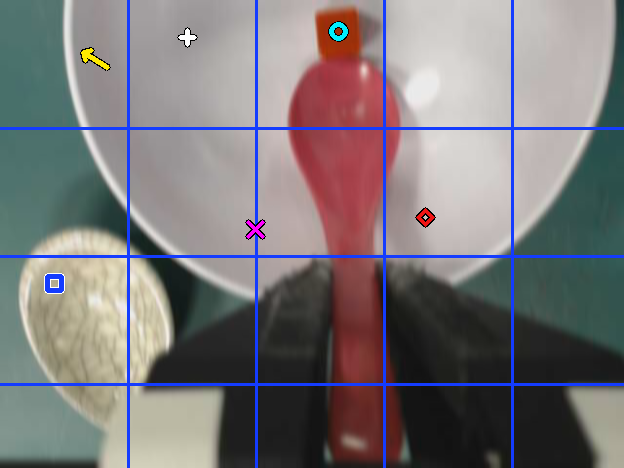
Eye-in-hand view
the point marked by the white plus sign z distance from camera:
22 cm.
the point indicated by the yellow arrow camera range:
18 cm.
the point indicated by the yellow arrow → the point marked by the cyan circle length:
9 cm.
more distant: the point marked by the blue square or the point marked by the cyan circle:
The point marked by the blue square.
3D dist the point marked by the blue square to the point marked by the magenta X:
10 cm.
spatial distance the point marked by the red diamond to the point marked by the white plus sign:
10 cm.
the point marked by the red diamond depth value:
22 cm.
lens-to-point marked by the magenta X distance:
22 cm.
